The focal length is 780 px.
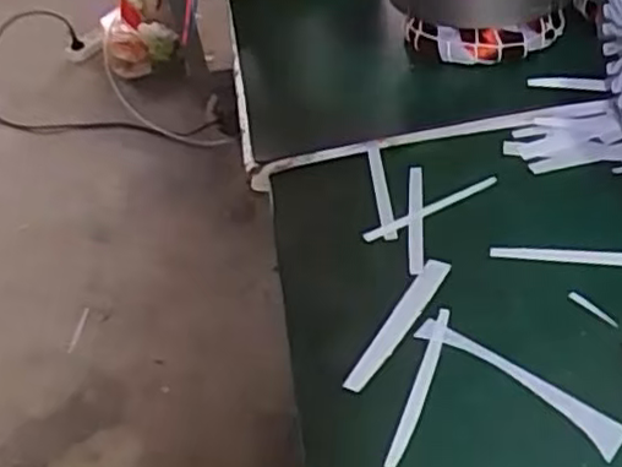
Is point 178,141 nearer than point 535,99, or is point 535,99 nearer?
point 535,99

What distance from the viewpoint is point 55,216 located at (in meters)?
1.921

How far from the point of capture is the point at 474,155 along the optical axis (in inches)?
20.93

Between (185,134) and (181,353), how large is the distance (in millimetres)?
696

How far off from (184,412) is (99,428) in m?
0.133

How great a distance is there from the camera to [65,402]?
4.809 ft

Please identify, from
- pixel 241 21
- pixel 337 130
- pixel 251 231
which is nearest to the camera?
pixel 337 130

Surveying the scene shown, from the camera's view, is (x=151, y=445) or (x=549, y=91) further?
(x=151, y=445)

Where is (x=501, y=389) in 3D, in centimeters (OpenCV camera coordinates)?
(9.6, 7.8, 38.7)

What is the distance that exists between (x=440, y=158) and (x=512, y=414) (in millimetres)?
213

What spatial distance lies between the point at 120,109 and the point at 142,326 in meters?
0.853

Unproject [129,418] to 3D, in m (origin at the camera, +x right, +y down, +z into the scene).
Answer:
(-0.291, 0.308, 1.429)

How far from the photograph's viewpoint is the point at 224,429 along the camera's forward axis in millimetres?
1394

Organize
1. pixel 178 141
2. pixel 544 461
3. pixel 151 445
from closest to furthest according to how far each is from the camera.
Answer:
pixel 544 461
pixel 151 445
pixel 178 141

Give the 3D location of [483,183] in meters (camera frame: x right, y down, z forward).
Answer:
(0.114, -0.033, 0.505)

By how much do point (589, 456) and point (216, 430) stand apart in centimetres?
110.4

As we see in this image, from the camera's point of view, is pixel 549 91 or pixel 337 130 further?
pixel 337 130

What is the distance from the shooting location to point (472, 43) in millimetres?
588

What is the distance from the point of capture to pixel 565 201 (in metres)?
0.478

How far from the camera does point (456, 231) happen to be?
1.563ft

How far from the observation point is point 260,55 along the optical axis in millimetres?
692

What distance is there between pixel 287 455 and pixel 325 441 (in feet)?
3.299

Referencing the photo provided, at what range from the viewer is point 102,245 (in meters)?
1.816
